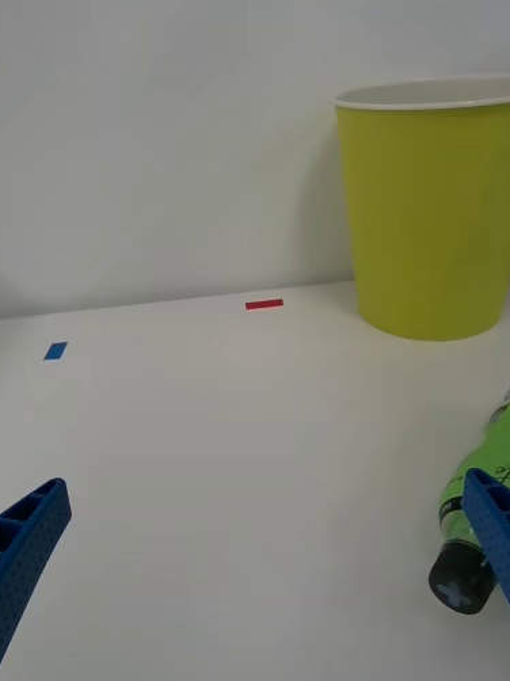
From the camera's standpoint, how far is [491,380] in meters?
0.480

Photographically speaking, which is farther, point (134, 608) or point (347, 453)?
point (347, 453)

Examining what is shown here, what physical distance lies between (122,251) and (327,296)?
264 mm

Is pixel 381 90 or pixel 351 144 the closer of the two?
pixel 351 144

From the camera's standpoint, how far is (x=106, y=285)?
2.292 feet

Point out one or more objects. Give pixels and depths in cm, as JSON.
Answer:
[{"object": "light green bin", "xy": [442, 215], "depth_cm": 47.2}]

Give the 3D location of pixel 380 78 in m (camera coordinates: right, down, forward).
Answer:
(0.138, -0.289, 0.579)

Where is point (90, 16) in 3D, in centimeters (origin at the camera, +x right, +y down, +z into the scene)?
(-17.0, -33.4, 54.9)

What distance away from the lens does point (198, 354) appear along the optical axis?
57.8 centimetres

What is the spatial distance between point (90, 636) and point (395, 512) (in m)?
0.206

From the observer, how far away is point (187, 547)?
35.7cm

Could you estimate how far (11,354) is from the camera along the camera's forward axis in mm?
631

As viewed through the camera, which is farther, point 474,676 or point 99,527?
point 99,527

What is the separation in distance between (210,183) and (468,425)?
39.9 centimetres

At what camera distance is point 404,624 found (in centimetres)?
29.3

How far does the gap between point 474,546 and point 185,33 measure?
547mm

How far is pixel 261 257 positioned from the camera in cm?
68.1

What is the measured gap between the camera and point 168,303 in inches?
27.69
